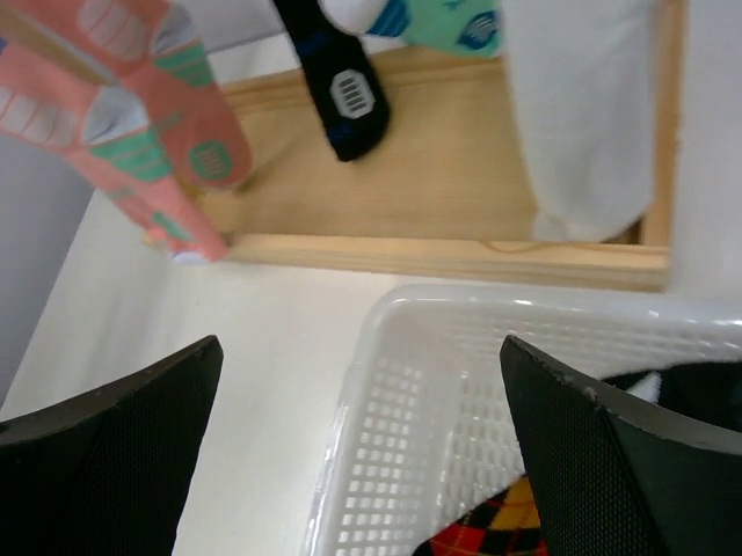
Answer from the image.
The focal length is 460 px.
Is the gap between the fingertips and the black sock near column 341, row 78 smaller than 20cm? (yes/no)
No
